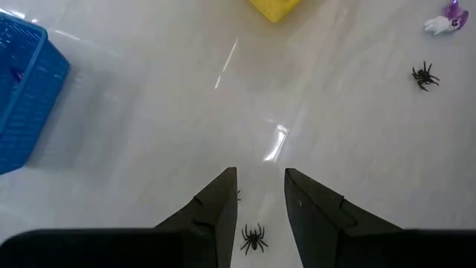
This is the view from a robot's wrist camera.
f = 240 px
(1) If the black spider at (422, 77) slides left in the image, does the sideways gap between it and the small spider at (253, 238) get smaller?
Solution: Yes.
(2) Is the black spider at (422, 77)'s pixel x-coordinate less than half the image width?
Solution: No.
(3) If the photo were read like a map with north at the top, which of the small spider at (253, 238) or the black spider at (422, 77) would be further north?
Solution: The black spider.
